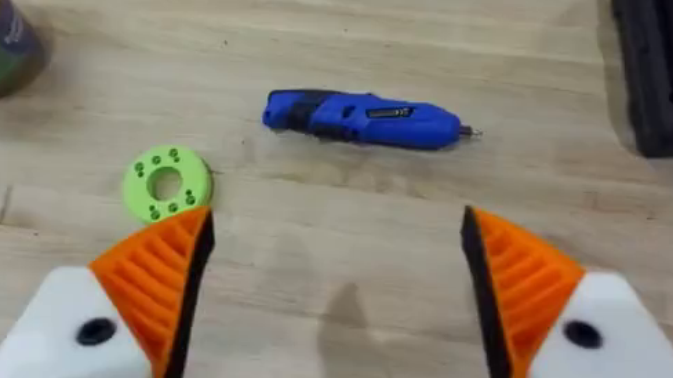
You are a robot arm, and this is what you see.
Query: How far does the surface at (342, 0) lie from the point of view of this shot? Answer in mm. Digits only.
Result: 602
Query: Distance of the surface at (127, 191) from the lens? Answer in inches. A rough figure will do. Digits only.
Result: 21
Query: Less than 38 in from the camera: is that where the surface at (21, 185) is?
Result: Yes
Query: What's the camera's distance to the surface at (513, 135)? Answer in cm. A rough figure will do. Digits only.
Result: 54
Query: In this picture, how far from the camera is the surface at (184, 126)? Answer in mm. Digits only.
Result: 564
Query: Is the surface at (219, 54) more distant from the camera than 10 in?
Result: Yes
